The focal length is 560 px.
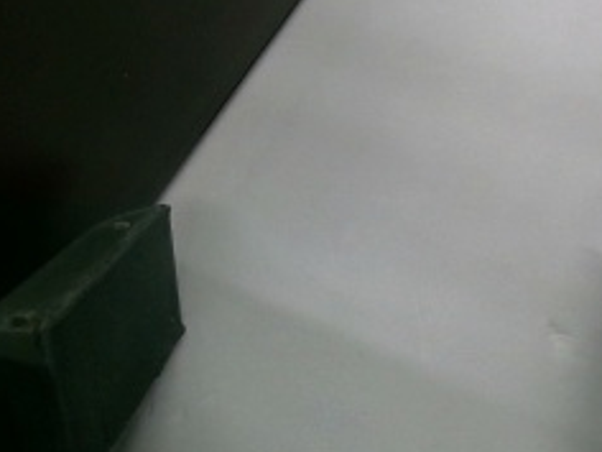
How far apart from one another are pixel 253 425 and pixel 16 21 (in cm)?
8.9

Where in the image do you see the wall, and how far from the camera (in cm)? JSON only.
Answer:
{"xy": [16, 72], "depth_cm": 10.3}

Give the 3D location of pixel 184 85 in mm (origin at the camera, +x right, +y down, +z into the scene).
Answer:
(-29, -35, 142)

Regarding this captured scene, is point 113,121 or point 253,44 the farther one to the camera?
point 253,44

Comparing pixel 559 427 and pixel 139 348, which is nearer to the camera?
pixel 139 348

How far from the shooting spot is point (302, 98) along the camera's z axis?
157 millimetres

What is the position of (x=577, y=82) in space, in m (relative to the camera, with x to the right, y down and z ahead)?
(0.079, -0.041, 0.148)

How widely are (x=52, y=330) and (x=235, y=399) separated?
0.064 m

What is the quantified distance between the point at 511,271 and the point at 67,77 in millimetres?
104

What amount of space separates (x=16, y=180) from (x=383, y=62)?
3.93 inches

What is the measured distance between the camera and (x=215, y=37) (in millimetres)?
146

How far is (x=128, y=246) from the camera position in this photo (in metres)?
0.084

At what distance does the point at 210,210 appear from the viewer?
145 millimetres

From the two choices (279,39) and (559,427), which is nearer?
(559,427)

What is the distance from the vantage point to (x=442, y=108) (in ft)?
0.491

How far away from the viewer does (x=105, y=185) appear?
13.1 cm

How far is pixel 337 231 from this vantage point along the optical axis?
138 mm

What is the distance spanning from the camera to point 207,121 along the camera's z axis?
156mm
